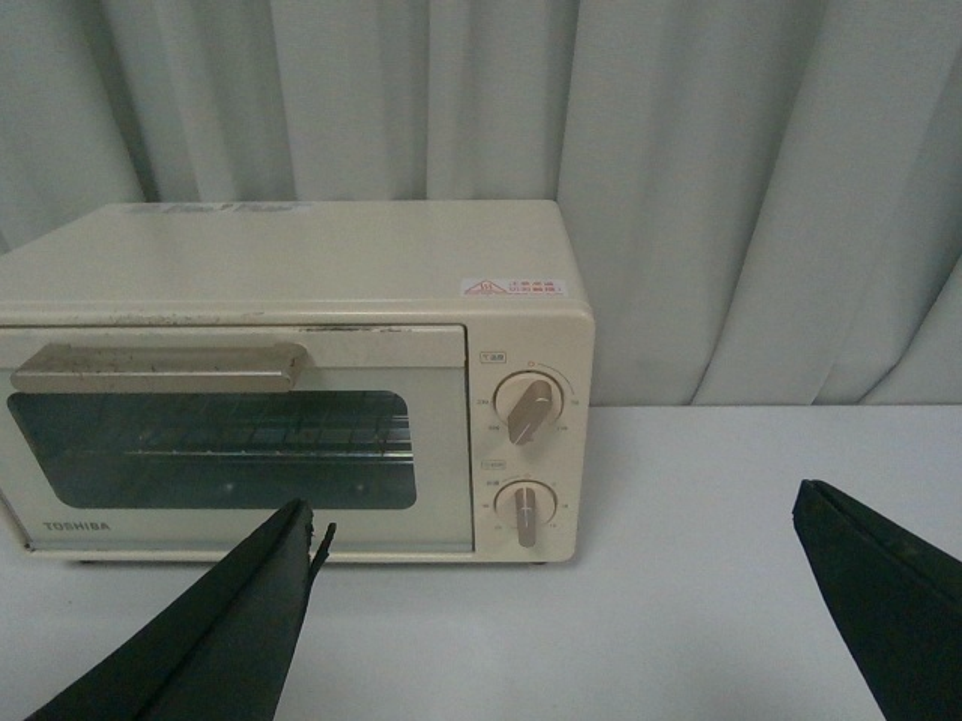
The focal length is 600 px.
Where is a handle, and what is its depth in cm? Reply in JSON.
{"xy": [158, 364], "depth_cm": 28.3}
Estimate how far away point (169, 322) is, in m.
0.292
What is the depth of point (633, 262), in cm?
48.6
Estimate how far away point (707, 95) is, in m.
0.419
